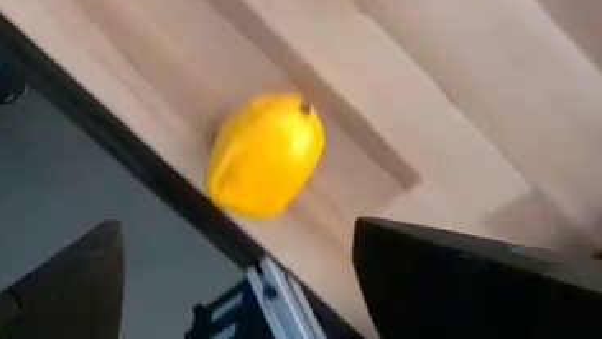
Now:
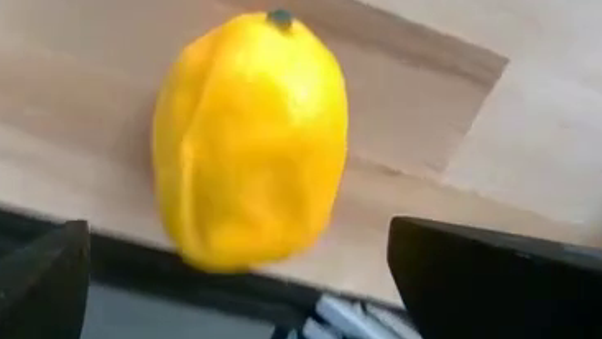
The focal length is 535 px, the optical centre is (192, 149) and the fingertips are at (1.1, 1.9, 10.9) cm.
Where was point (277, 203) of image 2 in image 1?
[261, 188]
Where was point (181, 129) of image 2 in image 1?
[236, 134]
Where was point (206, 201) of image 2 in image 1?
[230, 173]
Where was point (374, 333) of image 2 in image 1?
[284, 290]
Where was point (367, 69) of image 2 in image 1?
[346, 149]
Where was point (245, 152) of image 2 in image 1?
[258, 159]
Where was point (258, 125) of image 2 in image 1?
[269, 150]
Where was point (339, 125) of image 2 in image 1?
[308, 167]
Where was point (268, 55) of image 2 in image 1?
[290, 124]
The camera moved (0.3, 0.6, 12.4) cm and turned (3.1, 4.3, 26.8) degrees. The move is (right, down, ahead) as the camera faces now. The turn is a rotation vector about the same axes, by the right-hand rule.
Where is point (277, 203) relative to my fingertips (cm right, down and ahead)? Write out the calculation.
Match in image 1: (261, 188)
Lens distortion: small
With the camera's turn undone = (261, 188) rotated by (-3.1, -4.3, -26.8) degrees = (239, 190)
Disparity in x = 239 − 277 = -38 px
Pixels from centre = 239 − 192 = 47 px
Depth = (focal length × move right − pixels from centre × move ahead) ÷ disparity = (535 × 0.3 − 47 × 12.4) ÷ (-38) = (160.5 − 582.8) ÷ (-38) = -422.3 ÷ (-38) = 11.1 cm
Right of the camera = (x − centre x) × depth ÷ focal length = (277 − 192) × 11.1 ÷ 535 = 1.8 cm
Down from the camera = (y − centre y) × depth ÷ focal length = (203 − 149) × 11.1 ÷ 535 = 1.1 cm
Offset = (right, down, depth) − fingertips = (1.8, 1.1, 11.1) − (1.1, 1.9, 10.9) = (0.7, -0.8, 0.2) cm
Between the fingers? yes
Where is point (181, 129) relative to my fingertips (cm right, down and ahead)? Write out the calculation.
Match in image 1: (236, 134)
Lens distortion: small, but the shift is too small to rely on once the turn is undone
Depth ≈ 11.8 cm
Right of the camera = (x − centre x) × depth ÷ focal length = (181 − 192) × 11.8 ÷ 535 = -0.2 cm
Down from the camera = (y − centre y) × depth ÷ focal length = (129 − 149) × 11.8 ÷ 535 = -0.4 cm
Offset = (right, down, depth) − fingertips = (-0.2, -0.4, 11.8) − (1.1, 1.9, 10.9) = (-1.3, -2.3, 0.9) cm
Between the fingers? no
